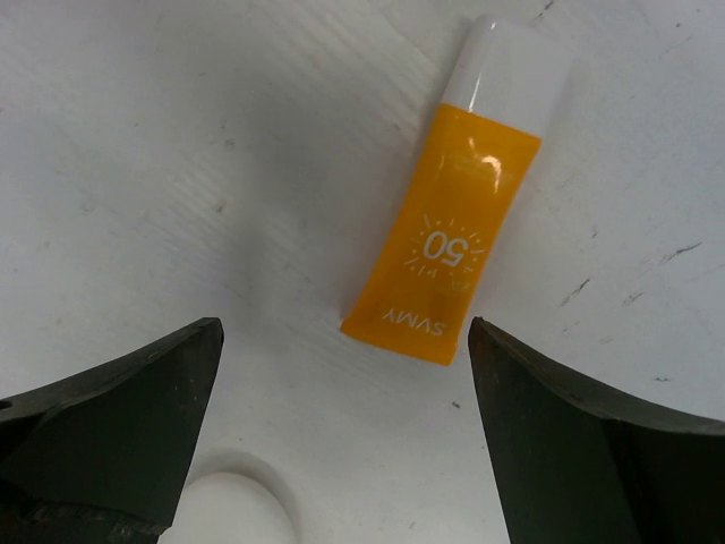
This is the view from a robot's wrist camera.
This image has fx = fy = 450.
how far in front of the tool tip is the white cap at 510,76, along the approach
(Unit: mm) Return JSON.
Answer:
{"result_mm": 63}
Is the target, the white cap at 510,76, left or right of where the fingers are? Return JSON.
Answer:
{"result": "right"}
